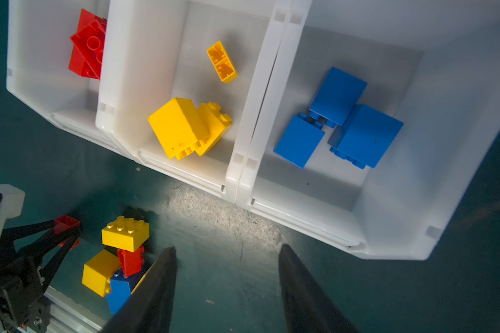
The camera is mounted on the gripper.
Prompt: I need the image direction: is the studs-up blue brick @ 340,91 up or down from the yellow brick @ 126,232 in this shot?
Response: up

Prompt: Is the studs-up blue brick @ 340,91 on the right-hand or left-hand side of the yellow brick @ 126,232 in this picture?
Response: right

Prompt: Does the studs-up blue brick @ 340,91 need to move down or up in the image so that it reaches the yellow lego @ 99,269?
Response: down

Prompt: Along the image's horizontal axis, which side of the jaws does the yellow lego @ 99,269 fall on?
Response: left

